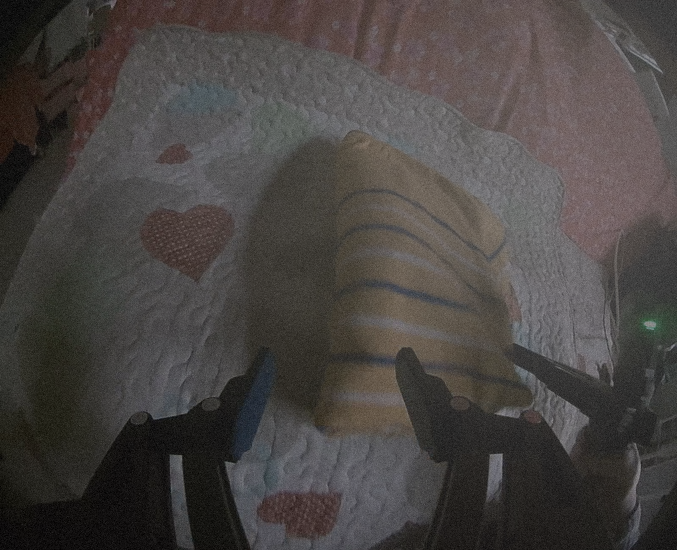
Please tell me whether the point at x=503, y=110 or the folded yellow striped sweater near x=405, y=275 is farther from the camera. The point at x=503, y=110
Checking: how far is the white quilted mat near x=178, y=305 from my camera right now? 6.6 in
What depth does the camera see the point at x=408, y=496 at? 6.0 in
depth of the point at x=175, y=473 4.6 in
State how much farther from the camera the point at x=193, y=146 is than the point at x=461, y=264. 2.5 in
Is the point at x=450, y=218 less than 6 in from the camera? No
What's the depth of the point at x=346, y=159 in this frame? 9.0 in
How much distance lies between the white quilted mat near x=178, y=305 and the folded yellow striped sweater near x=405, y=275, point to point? 6.4 in
